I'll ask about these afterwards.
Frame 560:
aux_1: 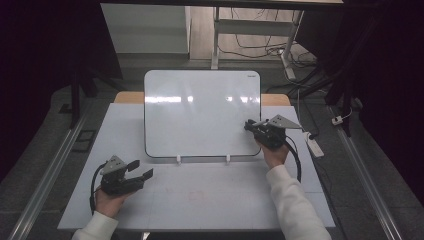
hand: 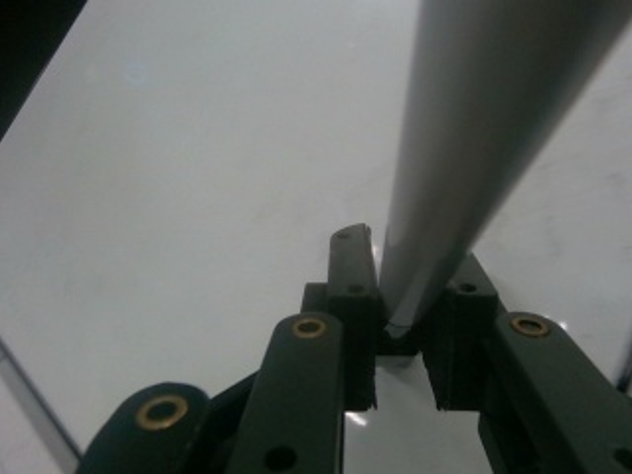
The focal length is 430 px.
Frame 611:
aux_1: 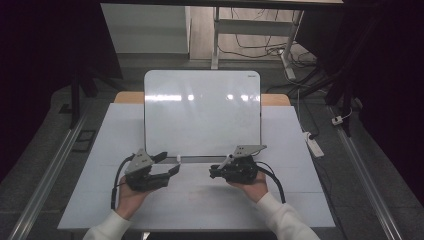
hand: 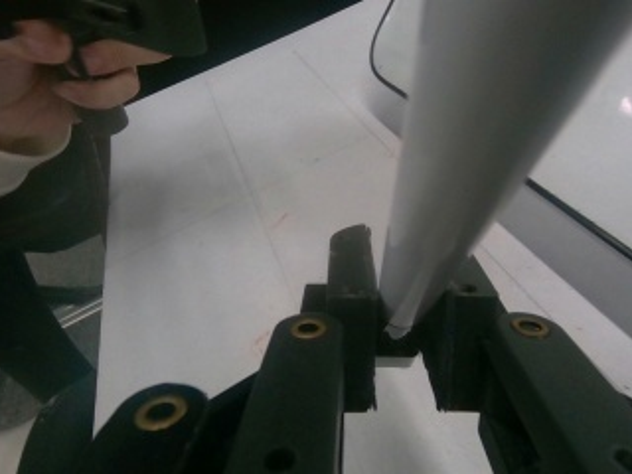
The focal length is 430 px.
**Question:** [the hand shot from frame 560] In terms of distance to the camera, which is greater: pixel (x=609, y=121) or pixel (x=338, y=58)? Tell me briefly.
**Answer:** Pixel (x=338, y=58).

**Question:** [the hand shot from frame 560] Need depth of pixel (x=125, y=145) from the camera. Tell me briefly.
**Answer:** I'd say 23.6 cm.

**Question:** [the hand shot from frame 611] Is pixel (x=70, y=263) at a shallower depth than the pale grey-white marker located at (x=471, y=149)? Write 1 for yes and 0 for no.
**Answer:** 0

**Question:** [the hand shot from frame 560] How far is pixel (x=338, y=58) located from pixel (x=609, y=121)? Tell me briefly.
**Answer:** Around 10.2 cm.

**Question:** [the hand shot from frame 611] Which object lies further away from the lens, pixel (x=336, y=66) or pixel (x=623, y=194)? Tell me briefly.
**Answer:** Pixel (x=336, y=66) is further.

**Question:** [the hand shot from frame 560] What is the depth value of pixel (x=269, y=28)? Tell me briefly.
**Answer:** Estimated at 20.4 cm.

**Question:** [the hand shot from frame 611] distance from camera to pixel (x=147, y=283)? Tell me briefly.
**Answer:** It's 26.7 cm away.

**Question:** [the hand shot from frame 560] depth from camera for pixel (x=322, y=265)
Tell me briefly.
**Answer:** 14.0 cm or so.

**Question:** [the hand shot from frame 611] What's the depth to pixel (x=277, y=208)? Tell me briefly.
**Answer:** 27.3 cm from the camera.

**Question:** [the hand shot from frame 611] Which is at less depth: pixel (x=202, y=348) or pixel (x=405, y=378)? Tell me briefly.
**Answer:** I'd say pixel (x=405, y=378).

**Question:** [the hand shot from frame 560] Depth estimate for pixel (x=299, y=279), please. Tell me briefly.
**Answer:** Roughly 14.4 cm.

